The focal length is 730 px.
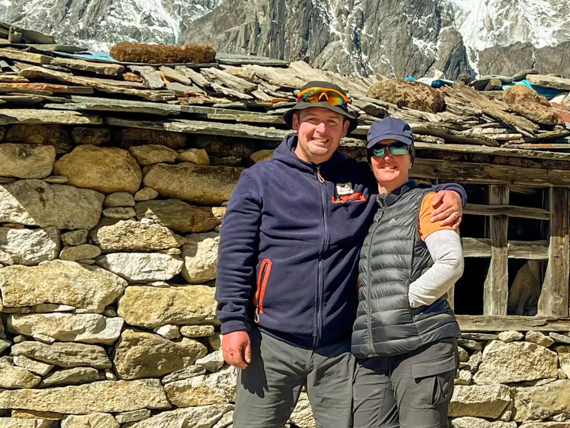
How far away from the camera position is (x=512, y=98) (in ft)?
20.5

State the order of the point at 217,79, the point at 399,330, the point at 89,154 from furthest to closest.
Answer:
1. the point at 217,79
2. the point at 89,154
3. the point at 399,330

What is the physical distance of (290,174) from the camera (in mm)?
3728

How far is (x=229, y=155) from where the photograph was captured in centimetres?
505

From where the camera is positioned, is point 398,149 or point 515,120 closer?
point 398,149

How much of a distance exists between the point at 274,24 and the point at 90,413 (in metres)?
57.8

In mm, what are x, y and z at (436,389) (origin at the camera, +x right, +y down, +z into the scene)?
(735, 833, 3513)

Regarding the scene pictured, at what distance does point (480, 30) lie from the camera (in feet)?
243

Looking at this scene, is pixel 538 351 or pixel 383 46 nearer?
pixel 538 351

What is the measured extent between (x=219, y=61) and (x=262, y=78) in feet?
2.60

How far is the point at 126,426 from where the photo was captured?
4.88m

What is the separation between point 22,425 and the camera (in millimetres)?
4736

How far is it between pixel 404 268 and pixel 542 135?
262cm

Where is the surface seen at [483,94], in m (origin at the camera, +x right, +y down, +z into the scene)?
(1.94, -1.16, 6.82)

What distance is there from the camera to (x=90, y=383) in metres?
4.84

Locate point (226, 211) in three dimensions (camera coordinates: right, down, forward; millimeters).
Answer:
(-266, -21, 3666)

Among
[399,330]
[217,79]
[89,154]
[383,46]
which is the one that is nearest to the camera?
[399,330]

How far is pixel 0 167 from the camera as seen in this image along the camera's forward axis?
4.68m

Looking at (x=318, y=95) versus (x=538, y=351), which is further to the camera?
(x=538, y=351)

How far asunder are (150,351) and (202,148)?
1.33m

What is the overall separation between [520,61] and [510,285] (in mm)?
35096

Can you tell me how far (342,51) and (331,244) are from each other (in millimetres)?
52726

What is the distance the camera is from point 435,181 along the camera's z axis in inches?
213
